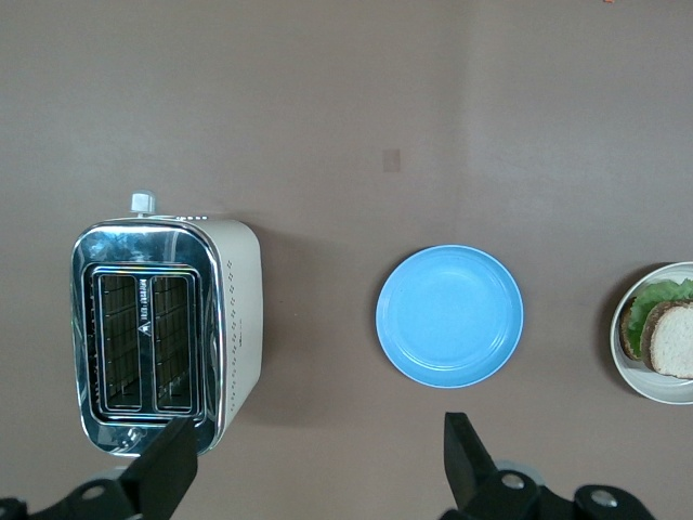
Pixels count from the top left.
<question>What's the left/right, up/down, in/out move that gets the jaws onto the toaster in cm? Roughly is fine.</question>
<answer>18 cm left, 1 cm up, 27 cm forward</answer>
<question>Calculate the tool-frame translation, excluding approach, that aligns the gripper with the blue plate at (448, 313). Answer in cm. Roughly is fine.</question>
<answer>15 cm right, 4 cm down</answer>
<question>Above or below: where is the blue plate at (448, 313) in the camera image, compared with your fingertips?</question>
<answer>above</answer>
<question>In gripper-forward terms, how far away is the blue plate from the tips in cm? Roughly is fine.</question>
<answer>42 cm</answer>
